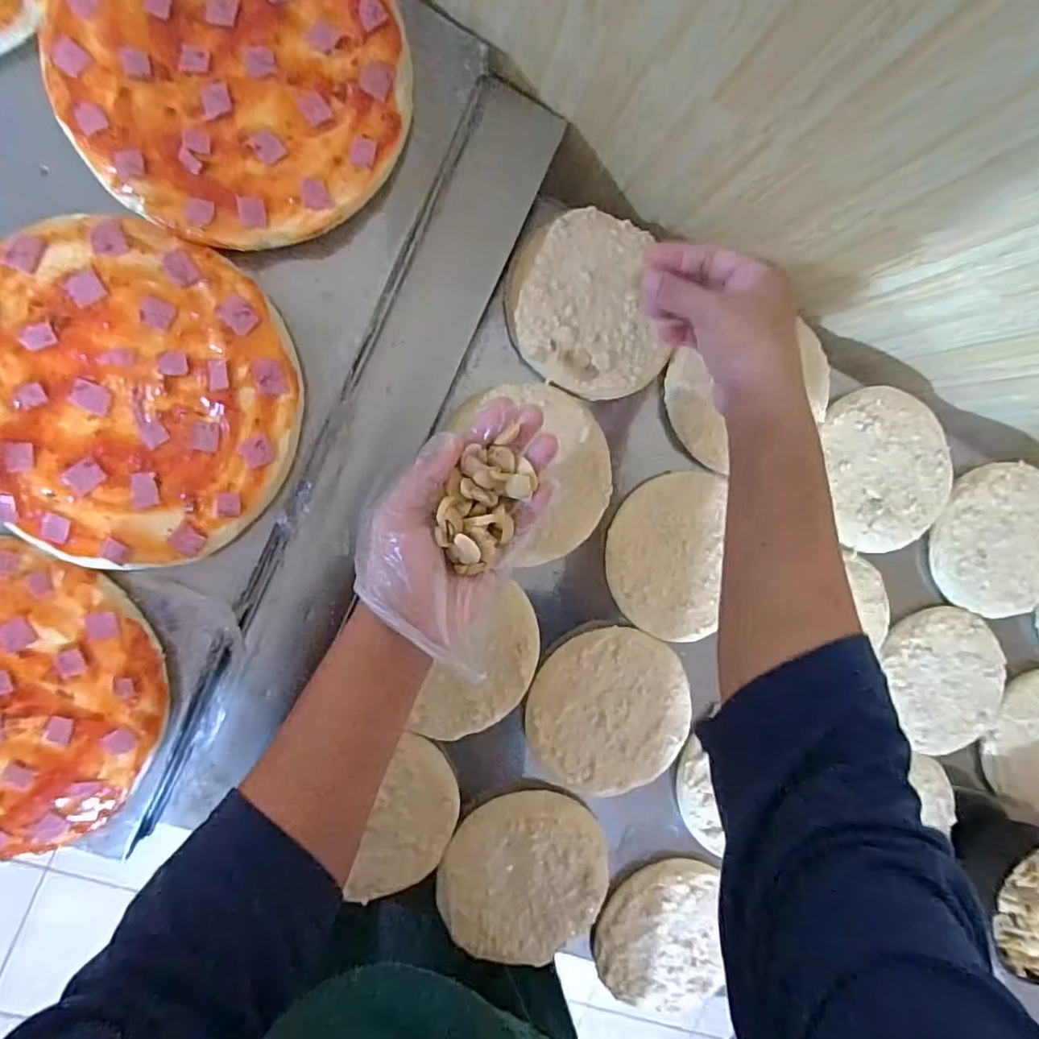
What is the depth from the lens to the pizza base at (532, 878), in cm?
49.2
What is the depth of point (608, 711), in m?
0.49
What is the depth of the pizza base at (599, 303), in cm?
45.4
